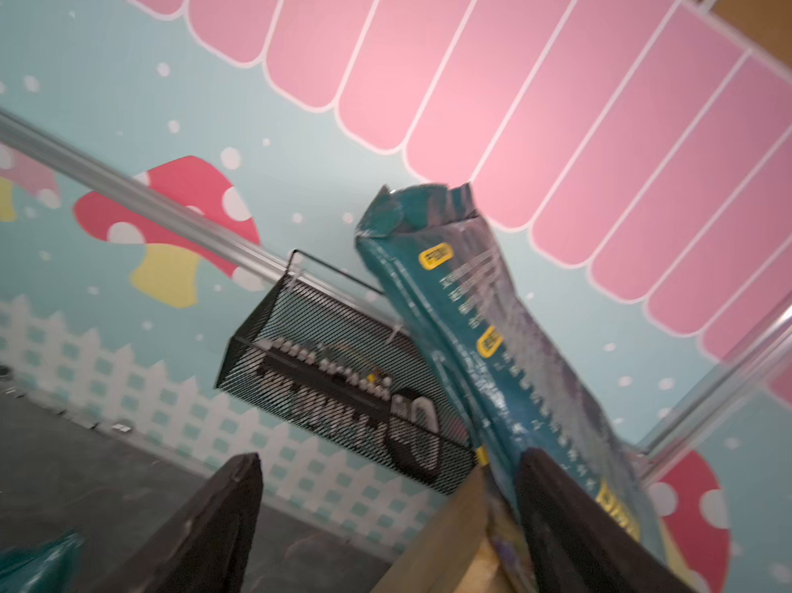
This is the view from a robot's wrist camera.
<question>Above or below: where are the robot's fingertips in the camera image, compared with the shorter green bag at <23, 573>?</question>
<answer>above</answer>
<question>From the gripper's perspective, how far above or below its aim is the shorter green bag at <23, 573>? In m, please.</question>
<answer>down by 0.195m</answer>
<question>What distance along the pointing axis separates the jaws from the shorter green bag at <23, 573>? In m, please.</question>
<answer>0.067m</answer>
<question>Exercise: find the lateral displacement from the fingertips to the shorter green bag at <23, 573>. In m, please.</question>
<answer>left by 0.266m</answer>
